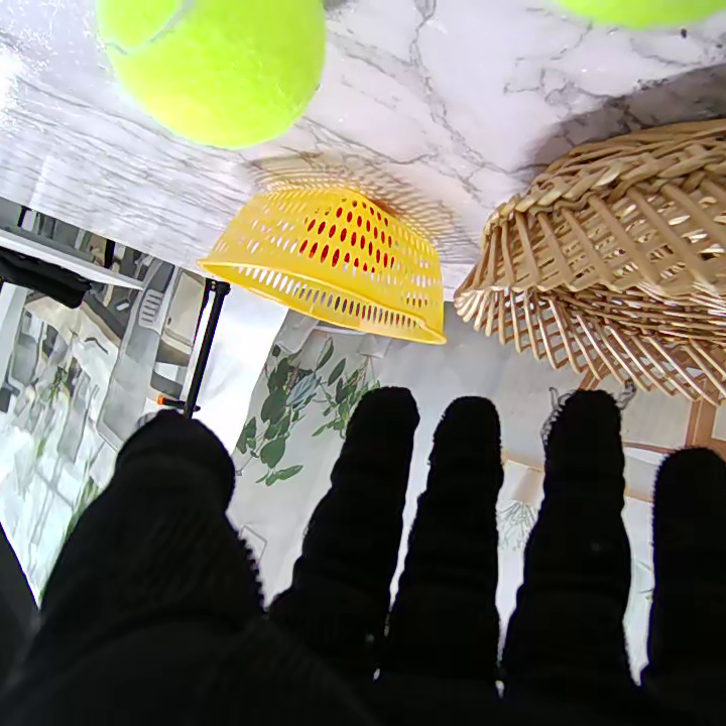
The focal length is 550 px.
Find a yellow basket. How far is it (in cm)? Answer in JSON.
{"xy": [313, 248], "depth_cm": 33.3}
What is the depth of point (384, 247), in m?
0.346
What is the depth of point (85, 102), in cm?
34.3
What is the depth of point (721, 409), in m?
0.654
